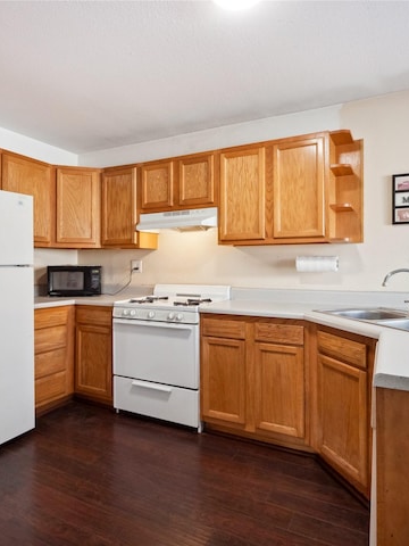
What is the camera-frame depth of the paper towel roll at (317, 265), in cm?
262.9
